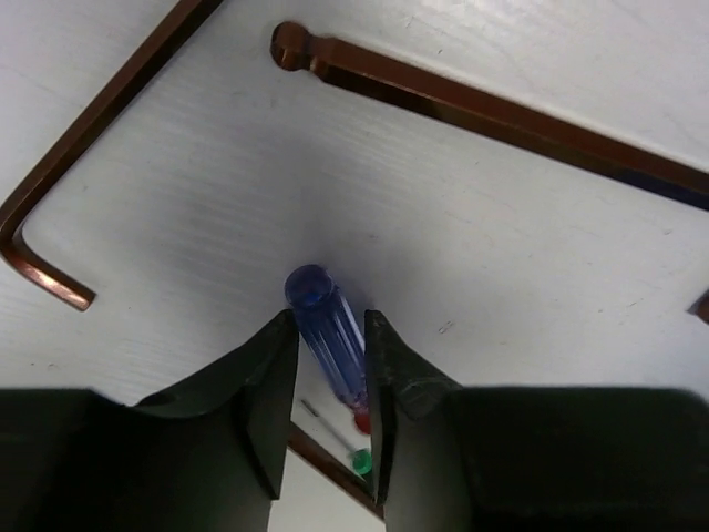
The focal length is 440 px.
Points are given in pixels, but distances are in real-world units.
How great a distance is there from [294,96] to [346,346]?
0.08 metres

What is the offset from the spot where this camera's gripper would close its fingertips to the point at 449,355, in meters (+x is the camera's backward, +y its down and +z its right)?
(-0.016, 0.016, 0.044)

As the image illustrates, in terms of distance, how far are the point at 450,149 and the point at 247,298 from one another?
0.08 metres

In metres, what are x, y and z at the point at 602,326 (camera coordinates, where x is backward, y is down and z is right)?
(-0.162, 0.021, 0.096)

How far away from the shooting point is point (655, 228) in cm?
13.8

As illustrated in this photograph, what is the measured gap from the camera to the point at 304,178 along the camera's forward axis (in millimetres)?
120

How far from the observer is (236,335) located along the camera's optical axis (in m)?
0.15

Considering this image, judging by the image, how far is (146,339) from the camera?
151 mm

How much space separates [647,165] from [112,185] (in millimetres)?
149

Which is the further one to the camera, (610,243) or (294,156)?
(610,243)

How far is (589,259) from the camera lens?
0.14 metres

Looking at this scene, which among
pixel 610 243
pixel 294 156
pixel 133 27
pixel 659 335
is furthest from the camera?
pixel 659 335

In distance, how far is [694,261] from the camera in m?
0.15

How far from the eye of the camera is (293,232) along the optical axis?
0.13 meters

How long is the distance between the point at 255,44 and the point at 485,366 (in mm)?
137

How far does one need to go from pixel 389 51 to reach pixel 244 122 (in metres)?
0.04

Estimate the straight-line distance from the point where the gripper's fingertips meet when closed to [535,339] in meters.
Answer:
0.08

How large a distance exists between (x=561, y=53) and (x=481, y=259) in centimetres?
6.1

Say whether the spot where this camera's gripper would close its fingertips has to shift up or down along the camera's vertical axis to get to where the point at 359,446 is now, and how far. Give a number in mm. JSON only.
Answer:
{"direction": "down", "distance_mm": 63}

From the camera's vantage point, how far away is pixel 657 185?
4.96 inches

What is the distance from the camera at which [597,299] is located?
15.4 cm

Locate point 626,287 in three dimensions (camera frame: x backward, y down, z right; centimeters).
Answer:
(-15.2, 0.6, 9.9)

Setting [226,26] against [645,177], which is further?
[645,177]

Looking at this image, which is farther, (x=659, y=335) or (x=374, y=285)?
(x=659, y=335)

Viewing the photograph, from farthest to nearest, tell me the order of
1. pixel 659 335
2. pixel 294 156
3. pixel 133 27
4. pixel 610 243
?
pixel 659 335, pixel 610 243, pixel 294 156, pixel 133 27

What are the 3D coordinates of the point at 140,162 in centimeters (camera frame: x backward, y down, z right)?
(-11.4, -2.8, -5.4)

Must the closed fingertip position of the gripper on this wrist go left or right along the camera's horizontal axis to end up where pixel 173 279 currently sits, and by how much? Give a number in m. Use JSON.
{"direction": "left", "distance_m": 0.049}
